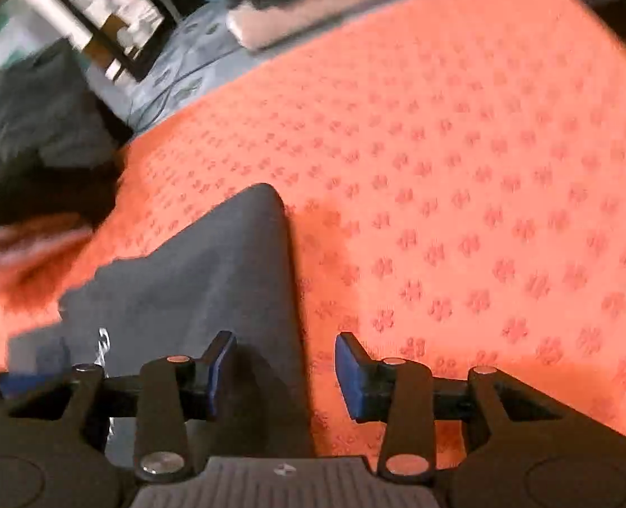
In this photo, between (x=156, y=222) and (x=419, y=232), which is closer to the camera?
(x=419, y=232)

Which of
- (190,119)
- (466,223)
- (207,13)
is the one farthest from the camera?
(207,13)

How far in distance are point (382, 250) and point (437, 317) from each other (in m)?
0.050

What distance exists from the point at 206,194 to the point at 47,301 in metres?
0.238

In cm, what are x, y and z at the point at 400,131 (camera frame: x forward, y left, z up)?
(25.6, -5.6, 7.8)

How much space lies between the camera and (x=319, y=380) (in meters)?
0.185

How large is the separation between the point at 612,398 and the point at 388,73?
26.2 cm

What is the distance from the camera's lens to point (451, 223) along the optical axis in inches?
7.73

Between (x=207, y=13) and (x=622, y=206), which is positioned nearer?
(x=622, y=206)

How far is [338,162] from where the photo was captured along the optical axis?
0.863 feet

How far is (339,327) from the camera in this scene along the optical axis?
0.649 feet

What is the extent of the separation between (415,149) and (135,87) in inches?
24.83

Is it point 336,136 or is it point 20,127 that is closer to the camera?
point 336,136

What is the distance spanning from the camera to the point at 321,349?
19.6 cm

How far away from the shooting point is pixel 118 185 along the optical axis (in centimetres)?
44.3

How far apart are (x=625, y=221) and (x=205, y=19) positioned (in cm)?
78.3

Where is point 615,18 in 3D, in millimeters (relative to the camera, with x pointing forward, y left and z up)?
(529, -570, 428)

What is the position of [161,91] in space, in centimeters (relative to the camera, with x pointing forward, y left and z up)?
(56.6, 22.7, 24.6)

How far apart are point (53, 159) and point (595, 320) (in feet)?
1.647

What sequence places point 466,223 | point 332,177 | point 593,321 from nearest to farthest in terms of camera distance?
point 593,321, point 466,223, point 332,177

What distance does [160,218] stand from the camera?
344 millimetres

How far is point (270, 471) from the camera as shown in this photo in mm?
54

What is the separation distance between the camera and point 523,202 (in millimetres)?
181
